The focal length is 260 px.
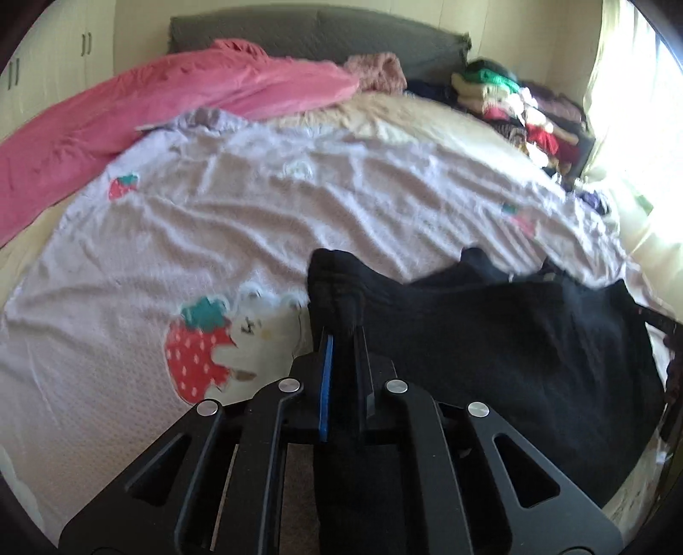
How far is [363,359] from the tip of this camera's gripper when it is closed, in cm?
4.0

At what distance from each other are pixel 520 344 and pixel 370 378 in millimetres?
140

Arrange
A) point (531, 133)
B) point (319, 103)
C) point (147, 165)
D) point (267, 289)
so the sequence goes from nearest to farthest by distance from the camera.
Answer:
point (267, 289), point (147, 165), point (319, 103), point (531, 133)

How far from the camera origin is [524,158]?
2.455ft

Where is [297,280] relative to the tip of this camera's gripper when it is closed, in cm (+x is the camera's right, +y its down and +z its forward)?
(-3.0, -3.0, 5.0)

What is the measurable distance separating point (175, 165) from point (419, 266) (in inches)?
14.07

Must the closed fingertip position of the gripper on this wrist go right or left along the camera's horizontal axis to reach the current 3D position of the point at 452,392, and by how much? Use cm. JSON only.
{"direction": "right", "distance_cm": 6.4}

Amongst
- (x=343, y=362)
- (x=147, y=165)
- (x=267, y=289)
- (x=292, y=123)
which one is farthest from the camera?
(x=292, y=123)

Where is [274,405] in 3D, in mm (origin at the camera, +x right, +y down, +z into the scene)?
(-19, 38, 66)

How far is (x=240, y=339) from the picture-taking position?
0.480 ft

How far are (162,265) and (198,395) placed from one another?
0.11 metres

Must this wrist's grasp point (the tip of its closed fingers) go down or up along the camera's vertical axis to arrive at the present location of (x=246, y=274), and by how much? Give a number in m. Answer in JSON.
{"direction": "up", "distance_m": 0.034}

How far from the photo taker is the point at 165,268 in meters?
0.17

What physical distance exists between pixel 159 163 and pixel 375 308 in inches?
16.06

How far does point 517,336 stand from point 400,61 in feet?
6.09

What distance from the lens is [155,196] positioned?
0.793 feet

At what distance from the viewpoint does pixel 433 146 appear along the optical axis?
0.43 m

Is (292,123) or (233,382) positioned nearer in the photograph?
(233,382)

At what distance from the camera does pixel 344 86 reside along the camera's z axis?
2.398 feet

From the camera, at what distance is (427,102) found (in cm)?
118.3

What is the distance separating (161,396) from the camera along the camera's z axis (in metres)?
0.11

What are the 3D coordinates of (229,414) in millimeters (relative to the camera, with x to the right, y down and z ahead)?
(-34, 44, 67)

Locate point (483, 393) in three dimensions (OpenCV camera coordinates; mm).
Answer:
(86, 73, 131)

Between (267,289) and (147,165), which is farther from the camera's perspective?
(147,165)

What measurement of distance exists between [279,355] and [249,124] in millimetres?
470

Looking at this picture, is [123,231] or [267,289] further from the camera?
[123,231]

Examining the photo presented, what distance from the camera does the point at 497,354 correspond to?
149mm
